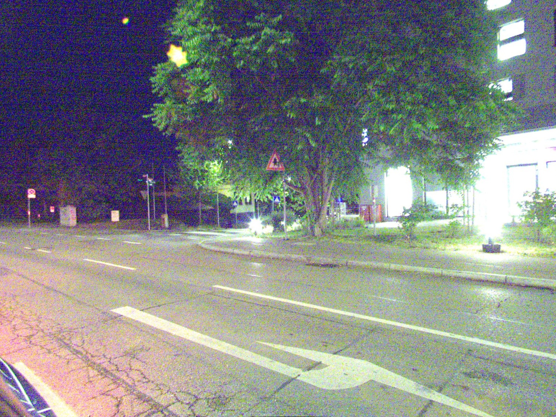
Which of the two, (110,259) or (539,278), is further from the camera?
(110,259)

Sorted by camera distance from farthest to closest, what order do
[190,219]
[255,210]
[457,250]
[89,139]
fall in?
1. [255,210]
2. [190,219]
3. [89,139]
4. [457,250]

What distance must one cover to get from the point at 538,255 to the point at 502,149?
209 inches

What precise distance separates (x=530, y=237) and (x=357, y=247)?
5836 millimetres

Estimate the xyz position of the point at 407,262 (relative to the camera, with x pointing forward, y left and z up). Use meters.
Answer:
(7.76, -2.93, -1.19)

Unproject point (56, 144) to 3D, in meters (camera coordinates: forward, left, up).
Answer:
(32.45, 20.15, 5.70)

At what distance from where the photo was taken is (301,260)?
9146mm

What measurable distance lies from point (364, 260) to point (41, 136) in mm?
43250

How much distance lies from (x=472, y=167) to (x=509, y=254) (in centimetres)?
309

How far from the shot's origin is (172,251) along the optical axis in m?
12.4

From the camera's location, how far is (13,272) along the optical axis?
8599 mm

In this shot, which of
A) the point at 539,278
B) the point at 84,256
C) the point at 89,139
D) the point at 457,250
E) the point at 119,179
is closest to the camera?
the point at 539,278

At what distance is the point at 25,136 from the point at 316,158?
39.6 m

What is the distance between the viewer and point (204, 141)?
1197cm

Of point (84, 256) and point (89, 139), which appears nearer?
point (84, 256)

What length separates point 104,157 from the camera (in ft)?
102

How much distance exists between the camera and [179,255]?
11.1 metres

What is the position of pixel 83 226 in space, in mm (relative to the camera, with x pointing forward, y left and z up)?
(29945, 16380, -1476)

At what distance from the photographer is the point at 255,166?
12.4 meters

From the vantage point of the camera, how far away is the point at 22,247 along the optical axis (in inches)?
569

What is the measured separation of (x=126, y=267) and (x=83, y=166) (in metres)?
23.9

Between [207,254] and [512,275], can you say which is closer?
[512,275]

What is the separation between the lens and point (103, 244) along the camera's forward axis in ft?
50.1
